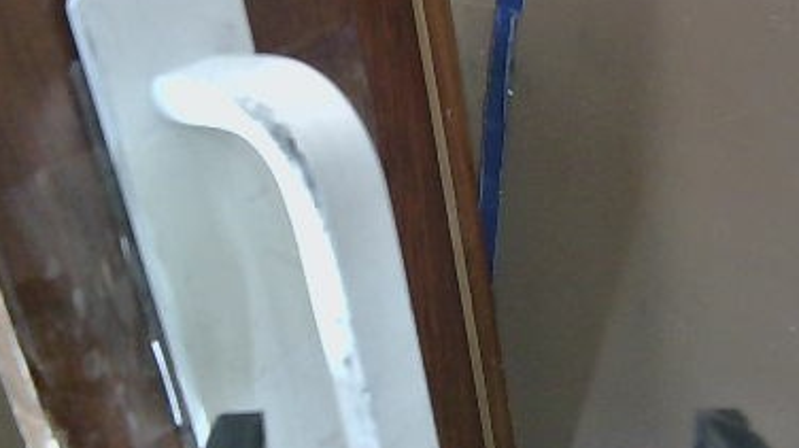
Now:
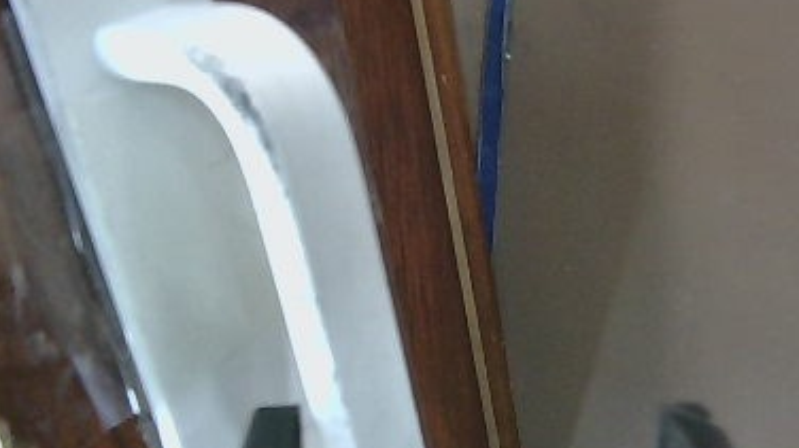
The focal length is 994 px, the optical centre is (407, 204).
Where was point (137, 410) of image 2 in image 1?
[179, 422]
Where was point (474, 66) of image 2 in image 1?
[478, 101]
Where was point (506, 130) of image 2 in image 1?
[508, 162]
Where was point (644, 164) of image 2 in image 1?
[639, 196]
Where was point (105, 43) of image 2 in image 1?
[161, 91]
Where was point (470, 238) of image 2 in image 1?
[472, 265]
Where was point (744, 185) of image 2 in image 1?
[733, 217]
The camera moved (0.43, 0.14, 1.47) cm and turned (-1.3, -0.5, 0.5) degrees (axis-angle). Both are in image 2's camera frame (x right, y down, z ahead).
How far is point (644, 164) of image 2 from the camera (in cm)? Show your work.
Match in image 1: (639, 196)
Lens distortion: small
With the camera's turn undone = (639, 196) rotated by (1.3, 0.5, -0.5) degrees = (648, 171)
Disparity in y = 171 - 164 = 7 px, too small to triangulate
Depth ≈ 27.5 cm
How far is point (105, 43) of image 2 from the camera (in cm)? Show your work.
Match in image 1: (161, 91)
Lens distortion: small
With the camera's turn undone = (161, 91) rotated by (1.3, 0.5, -0.5) degrees = (168, 70)
Disparity in x = 168 - 105 = 63 px
Pixels from centre = 168 - 407 = -239 px
Depth = (focal length · move right - pixels from centre · move ahead) / disparity = (994 · 0.43 - (-239) · 1.47) / 63 = (427.42 - (-351.33)) / 63 = 778.75 / 63 = 12.4 cm
